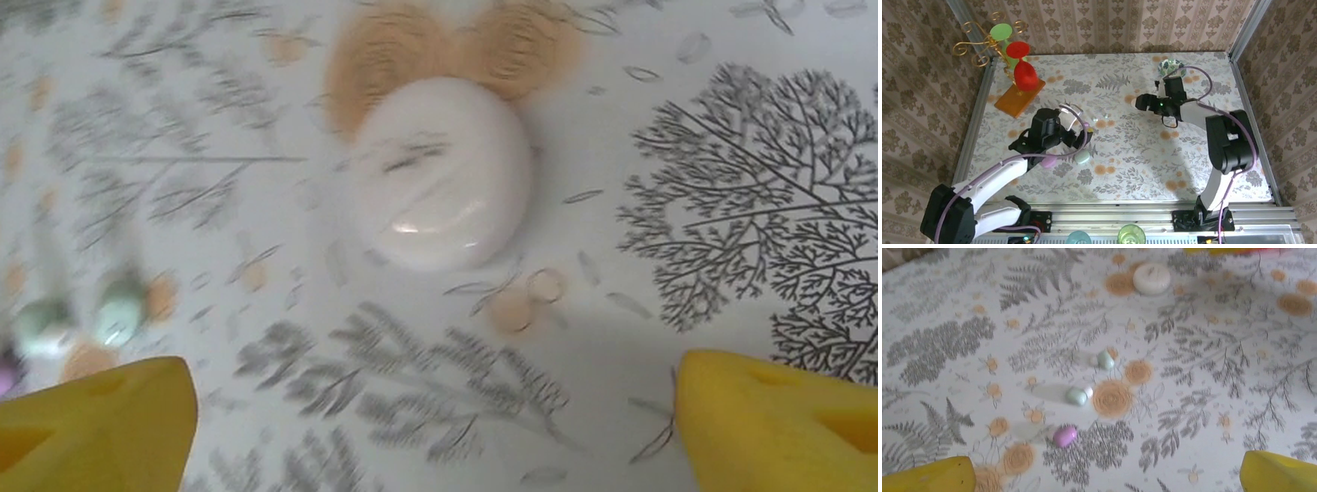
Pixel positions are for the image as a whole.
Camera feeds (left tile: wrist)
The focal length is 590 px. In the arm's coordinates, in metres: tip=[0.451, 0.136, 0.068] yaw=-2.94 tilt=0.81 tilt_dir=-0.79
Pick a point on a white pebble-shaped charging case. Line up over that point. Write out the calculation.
White pebble-shaped charging case: at (443, 172)
Where the gripper would land: (548, 350)
Error right in the picture ≈ -0.016 m
Error up in the picture ≈ 0.041 m
Picture right, in the arm's axes = (cos(yaw), sin(yaw)) = (cos(-2.94), sin(-2.94)) = (-0.980, -0.200)
Picture up, in the arm's axes = (-sin(yaw), cos(yaw)) = (0.200, -0.980)
Move = error right × picture right + error up × picture up = -0.016 × (-0.980, -0.200) + 0.041 × (0.200, -0.980) = (0.024, -0.037) m
New position = tip + move = (0.451, 0.136) + (0.024, -0.037) = (0.475, 0.099) m
Length of the move = √(0.024² + (-0.037)²) = 0.044 m
Lined up already (within 0.02 m)? 0.044 ≥ 0.02, so no
